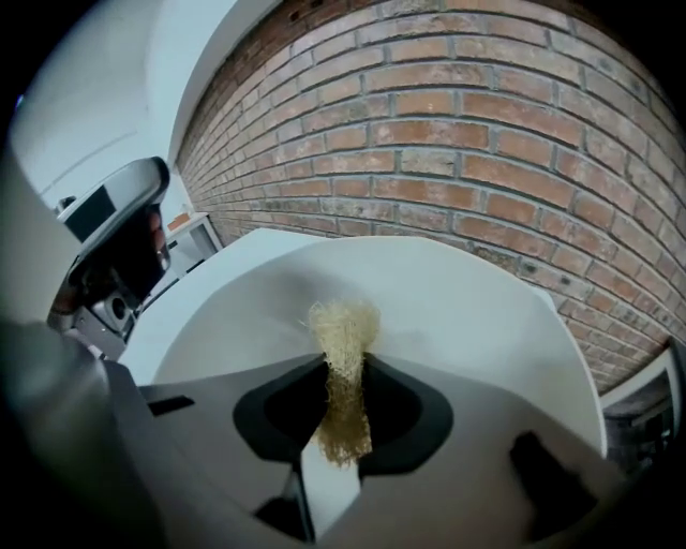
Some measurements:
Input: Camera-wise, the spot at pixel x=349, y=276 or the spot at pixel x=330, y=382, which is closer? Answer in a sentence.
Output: The spot at pixel x=330, y=382 is closer.
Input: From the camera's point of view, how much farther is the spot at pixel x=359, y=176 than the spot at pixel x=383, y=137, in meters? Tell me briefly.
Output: 0.086 metres more distance.
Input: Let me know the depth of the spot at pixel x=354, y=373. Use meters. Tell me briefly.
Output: Around 0.097 metres.
